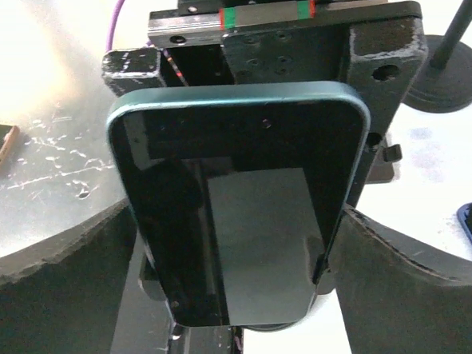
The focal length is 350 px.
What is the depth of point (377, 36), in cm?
9.8
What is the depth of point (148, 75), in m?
0.110
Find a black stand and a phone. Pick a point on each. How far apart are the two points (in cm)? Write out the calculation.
Black stand: pixel (446, 86), depth ≈ 40.0 cm
Phone: pixel (237, 153), depth ≈ 10.0 cm
Gap in the image plane ≈ 26.7 cm
Depth gap = 40.0 - 10.0 = 30.0 cm
Straight-line distance = √(gap in the image plane² + depth gap²) = √(26.7² + 30.0²) = 40.2 cm
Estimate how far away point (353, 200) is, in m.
0.150
